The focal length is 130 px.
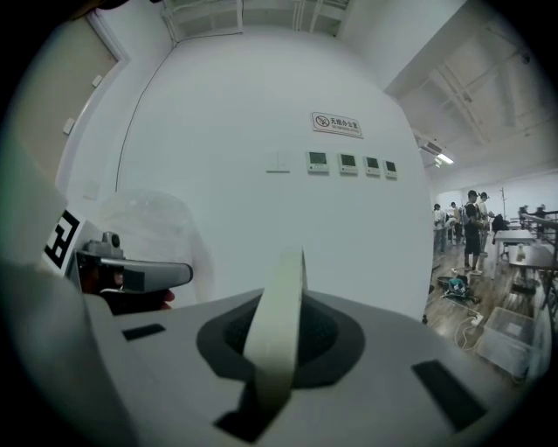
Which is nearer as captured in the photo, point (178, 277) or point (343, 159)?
point (178, 277)

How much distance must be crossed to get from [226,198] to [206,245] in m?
0.175

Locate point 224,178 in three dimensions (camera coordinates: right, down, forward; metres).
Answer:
(-0.190, -0.156, 0.431)

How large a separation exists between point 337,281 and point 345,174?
0.417m

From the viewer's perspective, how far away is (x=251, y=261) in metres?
0.425

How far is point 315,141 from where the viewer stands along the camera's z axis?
46.8 centimetres

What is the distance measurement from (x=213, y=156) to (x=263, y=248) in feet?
1.263

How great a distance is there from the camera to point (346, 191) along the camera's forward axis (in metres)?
0.469

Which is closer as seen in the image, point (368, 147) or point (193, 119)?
point (193, 119)

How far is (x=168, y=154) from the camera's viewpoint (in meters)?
0.414

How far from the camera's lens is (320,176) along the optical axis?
46.2cm

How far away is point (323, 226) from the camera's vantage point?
1.491ft

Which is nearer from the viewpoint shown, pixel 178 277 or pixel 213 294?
pixel 178 277

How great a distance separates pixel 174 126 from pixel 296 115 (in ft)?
1.797

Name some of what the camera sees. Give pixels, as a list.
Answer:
- pale strap handle [279,324]

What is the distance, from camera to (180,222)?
262 millimetres

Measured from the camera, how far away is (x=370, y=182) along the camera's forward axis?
48.3cm

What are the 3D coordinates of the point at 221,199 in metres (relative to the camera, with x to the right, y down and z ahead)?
(-0.197, -0.081, 0.426)
